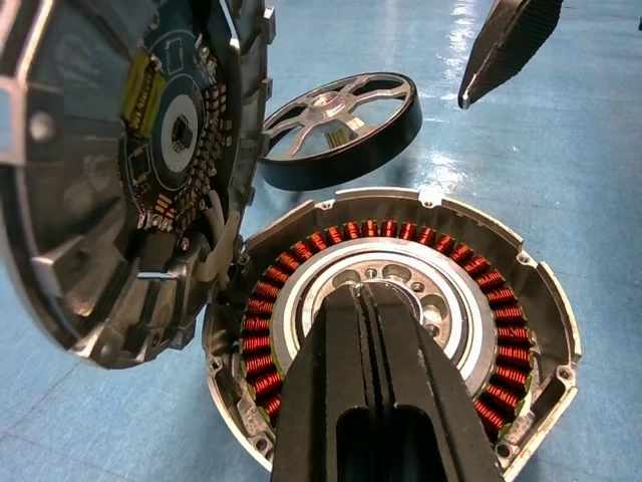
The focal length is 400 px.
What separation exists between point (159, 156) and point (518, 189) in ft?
0.508

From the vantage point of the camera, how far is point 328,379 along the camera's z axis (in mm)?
64

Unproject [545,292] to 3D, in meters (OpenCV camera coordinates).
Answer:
(0.059, 0.012, 0.104)

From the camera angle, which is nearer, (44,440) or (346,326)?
(346,326)

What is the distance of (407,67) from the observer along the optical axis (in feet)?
0.907

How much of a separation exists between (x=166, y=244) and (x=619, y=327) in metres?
0.140

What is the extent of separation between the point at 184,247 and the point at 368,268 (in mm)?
53

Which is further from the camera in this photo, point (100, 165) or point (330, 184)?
point (330, 184)

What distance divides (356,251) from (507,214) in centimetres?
8.1

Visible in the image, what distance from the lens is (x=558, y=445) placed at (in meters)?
0.108

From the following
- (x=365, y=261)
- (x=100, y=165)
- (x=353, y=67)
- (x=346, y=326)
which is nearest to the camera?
(x=100, y=165)

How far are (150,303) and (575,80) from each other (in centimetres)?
26.4

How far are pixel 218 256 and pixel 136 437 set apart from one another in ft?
0.212

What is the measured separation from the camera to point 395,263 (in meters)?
0.117

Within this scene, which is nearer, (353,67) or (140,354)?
(140,354)

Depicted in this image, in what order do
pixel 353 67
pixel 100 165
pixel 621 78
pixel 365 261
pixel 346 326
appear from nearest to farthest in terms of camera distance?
1. pixel 100 165
2. pixel 346 326
3. pixel 365 261
4. pixel 621 78
5. pixel 353 67

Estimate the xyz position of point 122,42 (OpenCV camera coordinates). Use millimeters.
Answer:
(-26, -27, 51)

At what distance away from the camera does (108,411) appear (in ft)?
0.413

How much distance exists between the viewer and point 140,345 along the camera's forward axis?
0.072 metres

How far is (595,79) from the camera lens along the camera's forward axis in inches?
9.01

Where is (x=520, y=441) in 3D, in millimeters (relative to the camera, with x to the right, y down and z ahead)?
(43, 42, 84)

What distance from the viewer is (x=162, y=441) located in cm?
11.9

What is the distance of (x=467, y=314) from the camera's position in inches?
4.16
